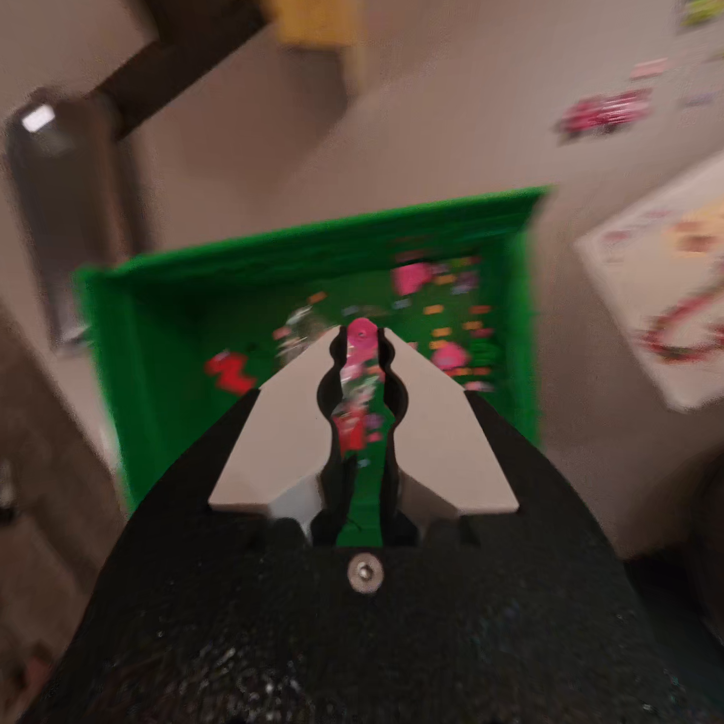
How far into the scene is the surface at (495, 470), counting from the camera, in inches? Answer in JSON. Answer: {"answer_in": 3}
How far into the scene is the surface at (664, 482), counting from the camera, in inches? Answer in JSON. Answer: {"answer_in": 11}
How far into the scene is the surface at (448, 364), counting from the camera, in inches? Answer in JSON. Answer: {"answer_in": 11}
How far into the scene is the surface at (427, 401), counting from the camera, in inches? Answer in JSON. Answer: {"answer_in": 4}
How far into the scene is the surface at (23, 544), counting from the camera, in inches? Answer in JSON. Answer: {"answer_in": 53}
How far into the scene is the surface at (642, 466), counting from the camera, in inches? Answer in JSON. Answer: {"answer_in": 11}
